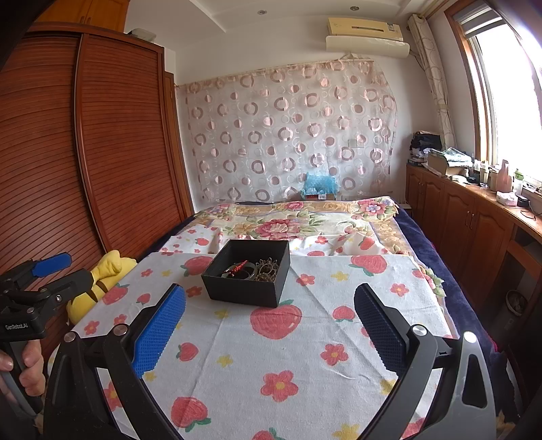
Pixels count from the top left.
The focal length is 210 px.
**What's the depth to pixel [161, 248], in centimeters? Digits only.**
94.4

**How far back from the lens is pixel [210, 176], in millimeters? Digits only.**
2293

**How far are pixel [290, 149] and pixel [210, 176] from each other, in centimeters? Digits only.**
96.1

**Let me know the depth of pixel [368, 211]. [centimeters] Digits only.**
127.3

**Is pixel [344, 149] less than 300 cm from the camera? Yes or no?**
Yes.

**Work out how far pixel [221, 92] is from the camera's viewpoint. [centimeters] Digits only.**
186.8

